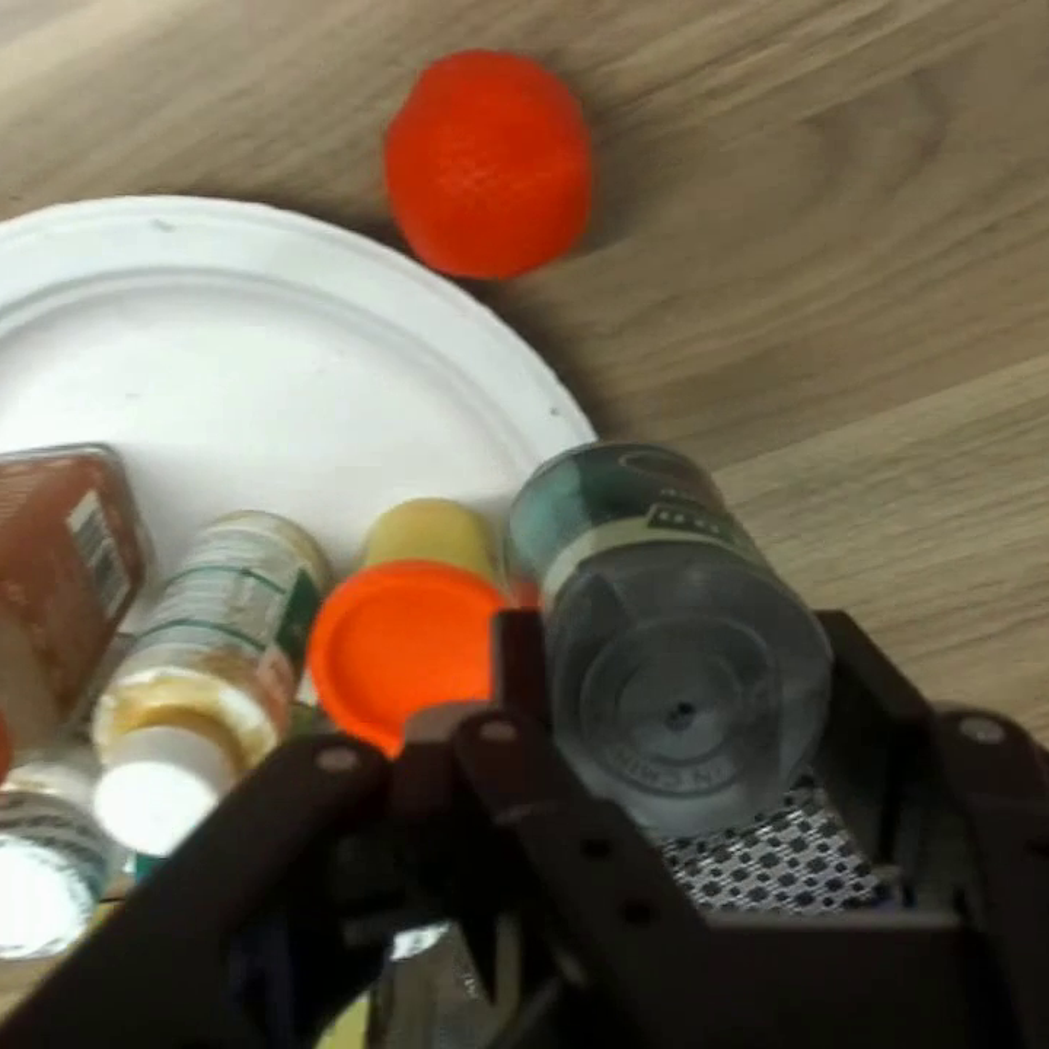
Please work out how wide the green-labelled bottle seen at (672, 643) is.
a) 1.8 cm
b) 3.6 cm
b)
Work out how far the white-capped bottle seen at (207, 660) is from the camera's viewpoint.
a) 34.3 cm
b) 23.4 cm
b)
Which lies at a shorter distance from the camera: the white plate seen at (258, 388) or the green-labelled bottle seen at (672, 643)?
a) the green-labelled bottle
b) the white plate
a)
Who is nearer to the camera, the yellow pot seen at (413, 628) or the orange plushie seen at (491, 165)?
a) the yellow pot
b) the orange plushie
b)
